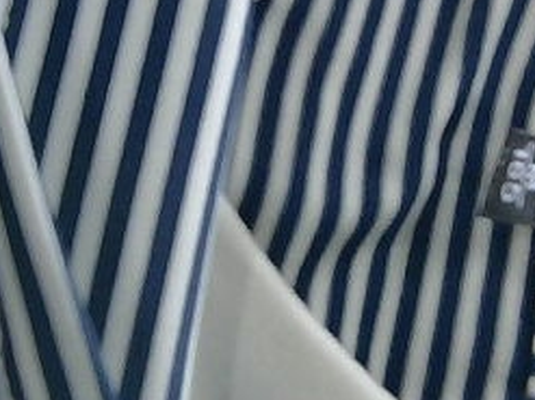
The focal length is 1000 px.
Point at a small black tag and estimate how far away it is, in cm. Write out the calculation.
Position in the image: (520, 169)
Endpoints: (510, 220), (533, 137)
Size in pixels = sqrt((533 - 510)^2 + (220 - 137)^2) = 86 px
Physical size ≈ 1.3 cm
Depth = focal length * physical size / size in pixels = 1000 * 1.3 / 86 = 15.1 cm
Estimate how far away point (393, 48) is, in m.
0.15
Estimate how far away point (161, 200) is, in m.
0.13
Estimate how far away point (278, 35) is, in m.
0.15
